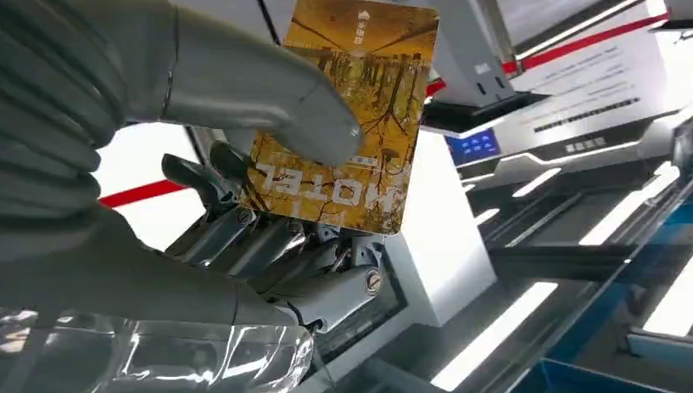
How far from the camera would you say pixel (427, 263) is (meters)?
about 3.389 meters

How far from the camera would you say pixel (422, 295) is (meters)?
about 3.402 meters

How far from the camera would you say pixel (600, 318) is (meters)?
about 2.387 meters

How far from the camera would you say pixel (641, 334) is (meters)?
about 2.027 meters

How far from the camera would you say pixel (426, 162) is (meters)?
about 3.527 meters

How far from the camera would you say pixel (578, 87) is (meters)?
about 5.528 meters

